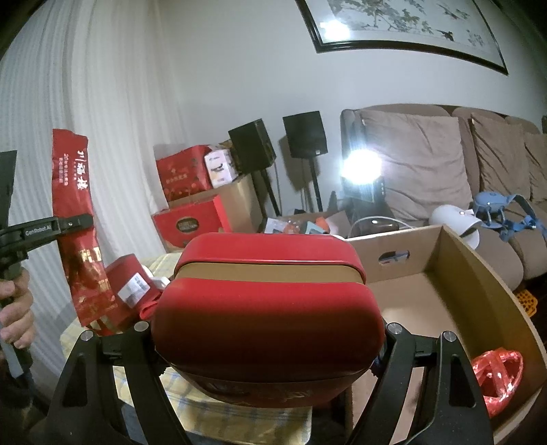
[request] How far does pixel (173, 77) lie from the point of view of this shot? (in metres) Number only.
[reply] 1.008
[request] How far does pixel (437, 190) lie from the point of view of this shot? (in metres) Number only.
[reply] 0.658
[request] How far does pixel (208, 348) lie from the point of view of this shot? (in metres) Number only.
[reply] 0.056
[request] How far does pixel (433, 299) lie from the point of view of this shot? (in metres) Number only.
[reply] 0.280
